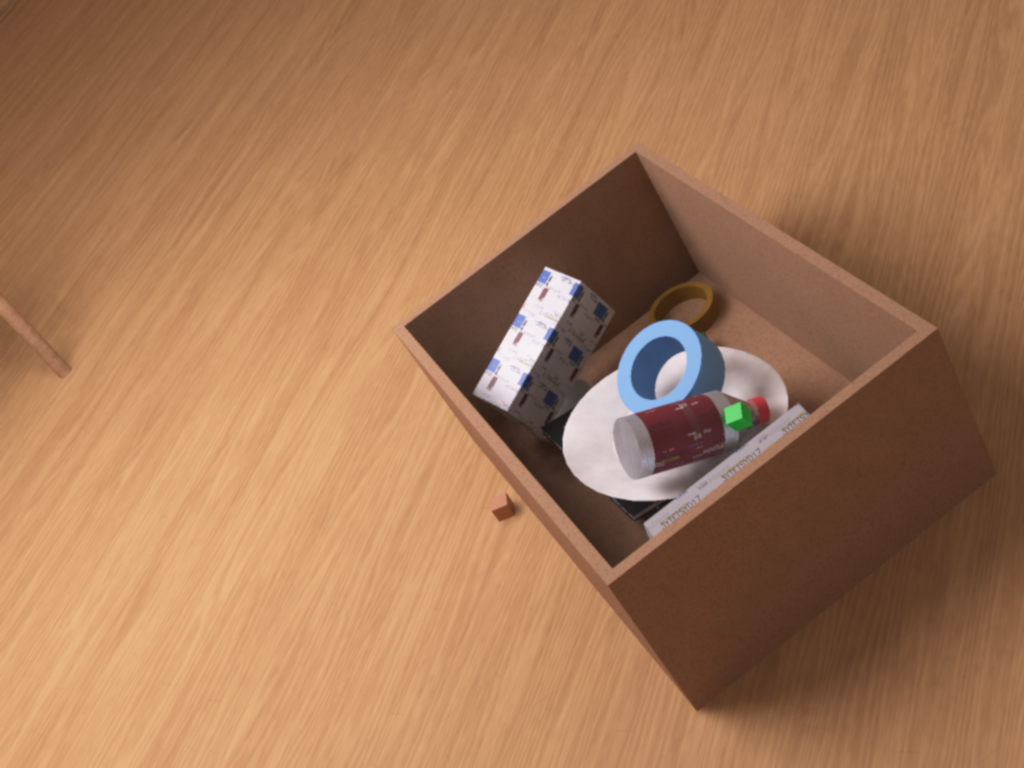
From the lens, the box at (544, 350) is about 1.76 metres away.
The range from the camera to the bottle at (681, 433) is 1.50 metres.
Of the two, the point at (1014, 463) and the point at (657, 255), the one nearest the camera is the point at (1014, 463).
